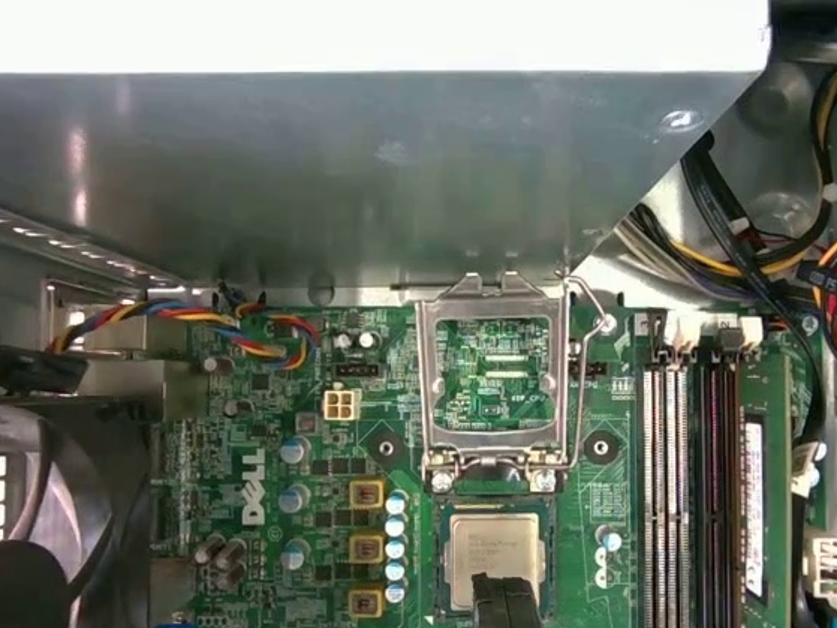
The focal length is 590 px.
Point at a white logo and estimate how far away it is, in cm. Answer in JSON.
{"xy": [255, 487], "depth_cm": 20.7}
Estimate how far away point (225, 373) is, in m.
0.208
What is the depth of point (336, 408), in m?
0.201
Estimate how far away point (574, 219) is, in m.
0.132
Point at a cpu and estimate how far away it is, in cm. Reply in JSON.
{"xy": [493, 547], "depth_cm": 20.0}
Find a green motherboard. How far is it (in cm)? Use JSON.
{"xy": [231, 433], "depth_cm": 20.7}
